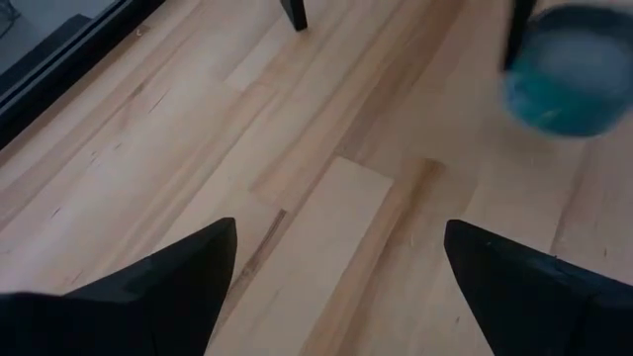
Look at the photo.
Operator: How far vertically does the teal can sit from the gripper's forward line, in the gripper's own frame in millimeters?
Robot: 48 mm up relative to the gripper axis.
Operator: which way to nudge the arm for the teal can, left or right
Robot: Right for the teal can.
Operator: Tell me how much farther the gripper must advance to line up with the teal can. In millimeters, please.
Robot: Something like 60 mm.
